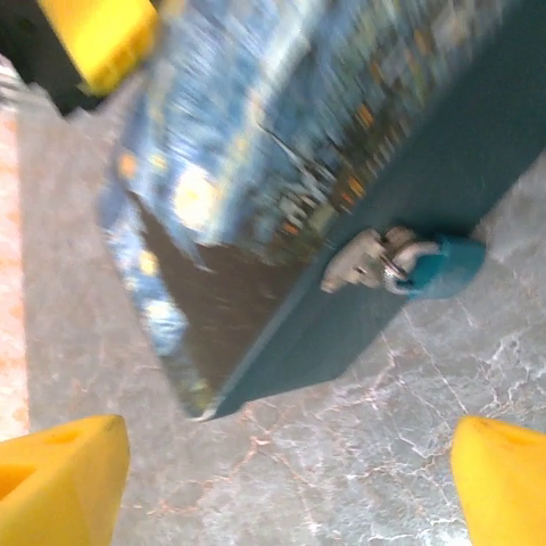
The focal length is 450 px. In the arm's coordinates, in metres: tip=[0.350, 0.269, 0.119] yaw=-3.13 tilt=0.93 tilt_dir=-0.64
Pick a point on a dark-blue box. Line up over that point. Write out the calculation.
Dark-blue box: pixel (319, 138)
Where the gripper would land: (487, 377)
Offset right in the image ~ -0.009 m
Offset up in the image ~ 0.071 m
Image right, in the arm's axes = (cos(yaw), sin(yaw)) = (cos(-3.13), sin(-3.13)) = (-1.000, -0.012)
Image up, in the arm's axes = (-sin(yaw), cos(yaw)) = (0.012, -1.000)
Move = offset right * image right + offset up * image up = -0.009 * (-1.000, -0.012) + 0.071 * (0.012, -1.000) = (0.010, -0.071) m
Goal = tip + move = (0.350, 0.269) + (0.010, -0.071) = (0.360, 0.198) m
Distance to move = sqrt(0.010**2 + (-0.071)**2) = 0.072 m
Lined up before the move (within 0.02 m)? 0.072 >= 0.02, so no
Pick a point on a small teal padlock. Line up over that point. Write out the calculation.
Small teal padlock: pixel (444, 269)
Where the gripper would land: (487, 377)
Offset right in the image ~ -0.002 m
Offset up in the image ~ 0.038 m
Image right, in the arm's axes = (cos(yaw), sin(yaw)) = (cos(-3.13), sin(-3.13)) = (-1.000, -0.012)
Image up, in the arm's axes = (-sin(yaw), cos(yaw)) = (0.012, -1.000)
Move = offset right * image right + offset up * image up = -0.002 * (-1.000, -0.012) + 0.038 * (0.012, -1.000) = (0.002, -0.038) m
Goal = tip + move = (0.350, 0.269) + (0.002, -0.038) = (0.352, 0.231) m
Distance to move = sqrt(0.002**2 + (-0.038)**2) = 0.038 m
Lined up before the move (within 0.02 m)? 0.038 >= 0.02, so no
